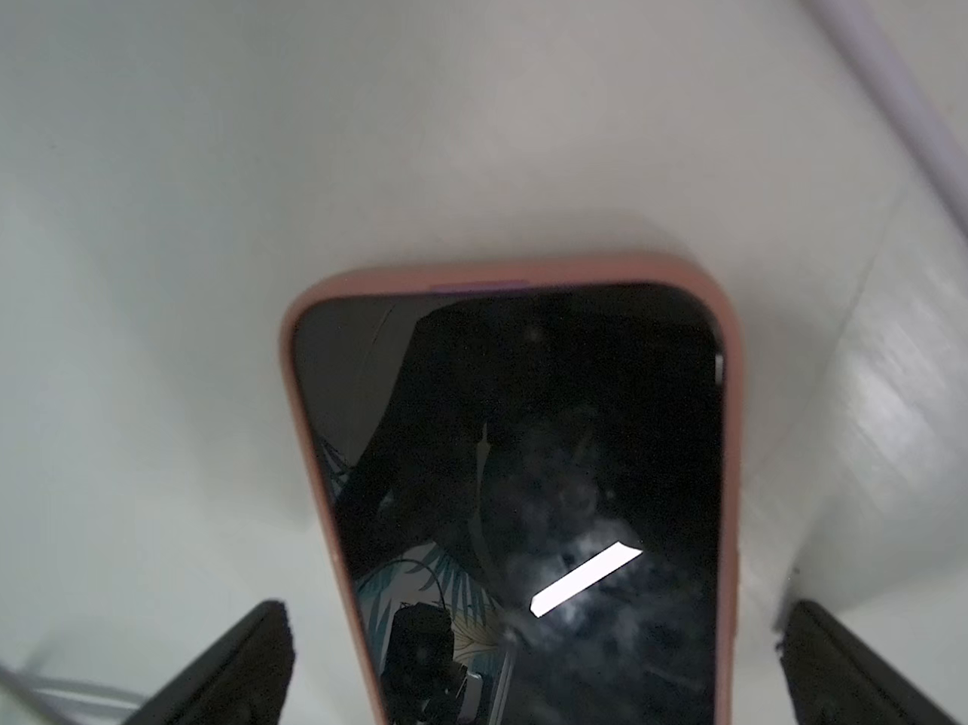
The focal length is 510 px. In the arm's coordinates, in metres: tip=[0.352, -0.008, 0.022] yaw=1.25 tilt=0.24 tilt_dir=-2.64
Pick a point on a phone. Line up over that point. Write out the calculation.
Phone: at (518, 403)
Spot straight below the gripper: (541, 613)
Gap right in the image ≈ -0.004 m
Gap up in the image ≈ 0.042 m
Image right, in the arm's axes = (cos(yaw), sin(yaw)) = (cos(1.25), sin(1.25)) = (0.315, 0.949)
Image up, in the arm's axes = (-sin(yaw), cos(yaw)) = (-0.949, 0.315)
Move = gap right * image right + gap up * image up = -0.004 * (0.315, 0.949) + 0.042 * (-0.949, 0.315) = (-0.041, 0.009) m
New position = tip + move = (0.352, -0.008) + (-0.041, 0.009) = (0.311, 0.001) m
Length of the move = sqrt((-0.041)^2 + 0.009^2) = 0.042 m
Lined up before the move (within 0.02 m)? 0.042 >= 0.02, so no
